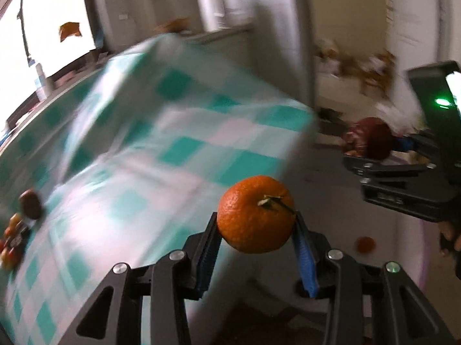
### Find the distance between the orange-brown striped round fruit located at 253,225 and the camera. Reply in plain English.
Looks like 93 millimetres.

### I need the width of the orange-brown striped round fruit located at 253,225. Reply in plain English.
I'd put it at 41 millimetres.

